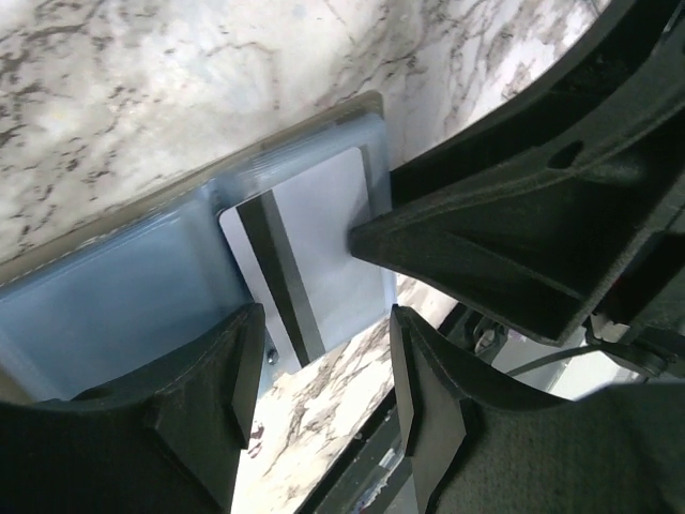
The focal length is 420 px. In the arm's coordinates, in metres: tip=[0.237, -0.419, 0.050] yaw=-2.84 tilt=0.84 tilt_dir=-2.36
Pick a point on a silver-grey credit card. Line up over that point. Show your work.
Silver-grey credit card: at (311, 258)
Where the gripper would land: (297, 296)
Offset right in the picture ~ 0.006 m
Offset up in the picture ~ 0.015 m
Picture right, in the arm's axes = (cos(yaw), sin(yaw)) = (cos(-2.84), sin(-2.84)) = (-0.955, -0.297)
Picture up, in the arm's axes = (-sin(yaw), cos(yaw)) = (0.297, -0.955)
Move = offset right * picture right + offset up * picture up = 0.006 * (-0.955, -0.297) + 0.015 * (0.297, -0.955) = (-0.001, -0.016) m
Target = tip + move = (0.237, -0.419) + (-0.001, -0.016) = (0.236, -0.435) m
Length of the move = sqrt((-0.001)**2 + (-0.016)**2) = 0.016 m
Already lined up (within 0.02 m)? 0.016 < 0.02, so yes
